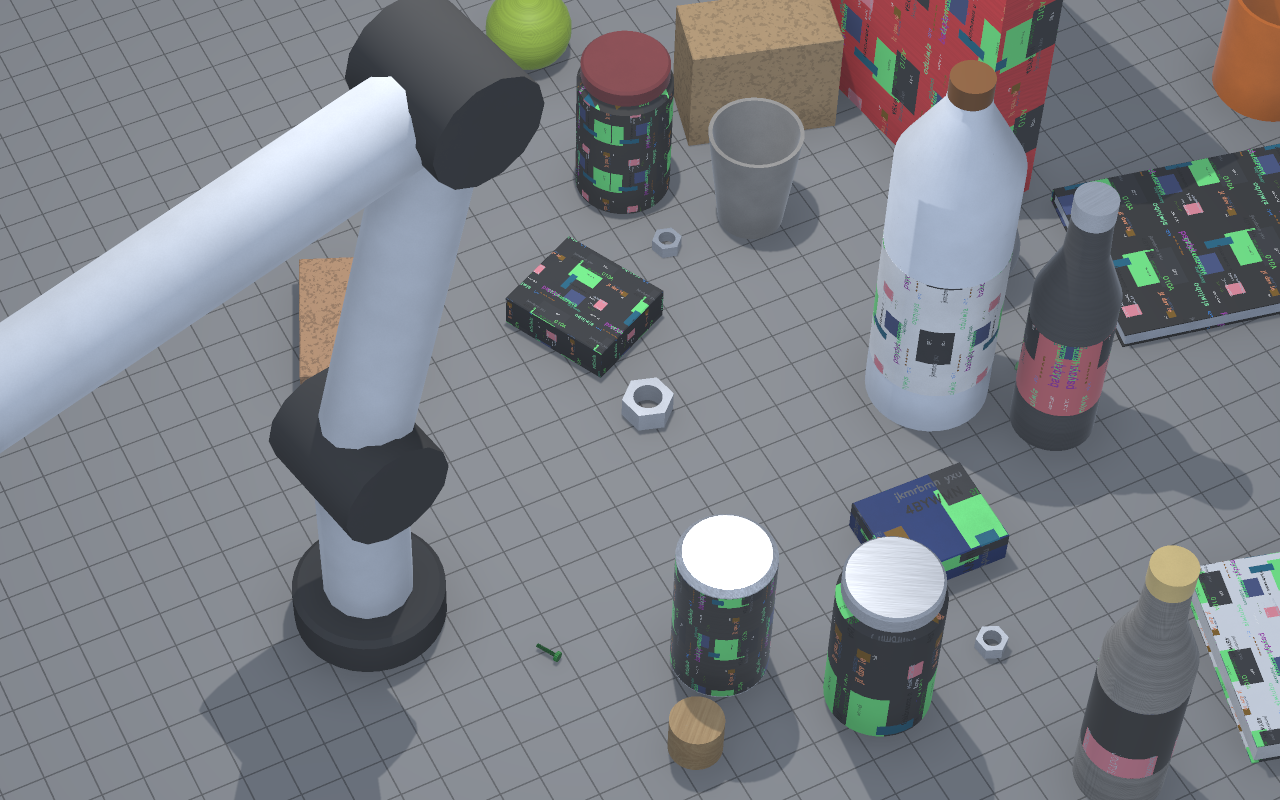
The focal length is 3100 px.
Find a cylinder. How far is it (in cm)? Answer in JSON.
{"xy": [696, 733], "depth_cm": 198.7}
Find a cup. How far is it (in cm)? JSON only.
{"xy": [754, 164], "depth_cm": 229.9}
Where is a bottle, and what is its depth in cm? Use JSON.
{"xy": [945, 257], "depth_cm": 203.8}
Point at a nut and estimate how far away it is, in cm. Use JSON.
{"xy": [651, 393], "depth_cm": 218.8}
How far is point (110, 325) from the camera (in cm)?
168.0
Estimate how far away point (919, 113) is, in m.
2.300
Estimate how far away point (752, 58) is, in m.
2.286
